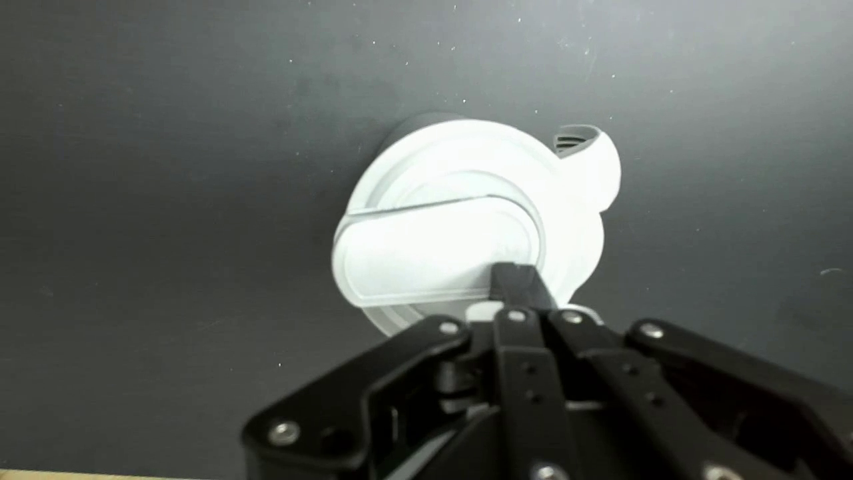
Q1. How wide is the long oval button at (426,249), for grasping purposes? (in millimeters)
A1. ~35 mm

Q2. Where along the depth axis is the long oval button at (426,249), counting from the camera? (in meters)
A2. ~0.170 m

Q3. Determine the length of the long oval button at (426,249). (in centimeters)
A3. ~7.3 cm

